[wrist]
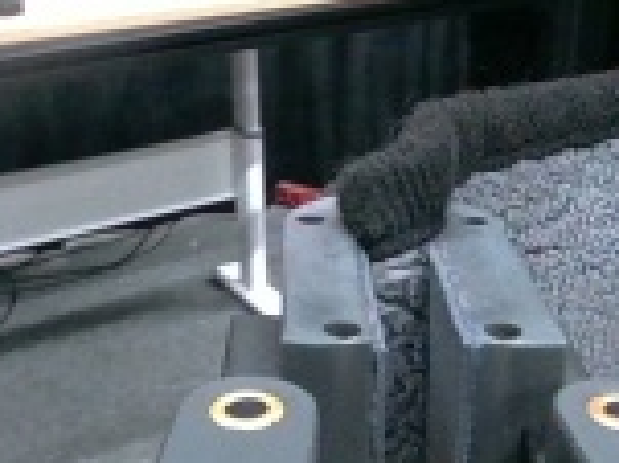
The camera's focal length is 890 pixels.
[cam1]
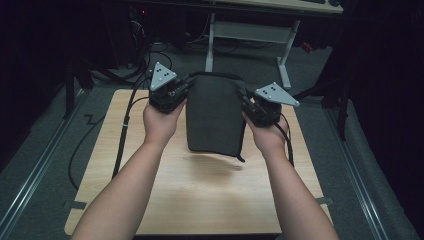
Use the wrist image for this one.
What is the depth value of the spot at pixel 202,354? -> 1.79 m
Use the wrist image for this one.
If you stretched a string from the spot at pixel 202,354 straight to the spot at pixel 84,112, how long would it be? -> 0.66 m
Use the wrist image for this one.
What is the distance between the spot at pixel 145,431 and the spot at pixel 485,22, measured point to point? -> 0.94 m
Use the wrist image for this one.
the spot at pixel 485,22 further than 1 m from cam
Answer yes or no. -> yes
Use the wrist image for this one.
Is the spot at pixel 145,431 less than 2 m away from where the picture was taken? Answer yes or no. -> yes
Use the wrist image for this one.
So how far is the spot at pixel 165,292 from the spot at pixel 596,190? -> 1.94 m
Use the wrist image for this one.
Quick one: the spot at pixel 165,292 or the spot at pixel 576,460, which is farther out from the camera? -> the spot at pixel 165,292
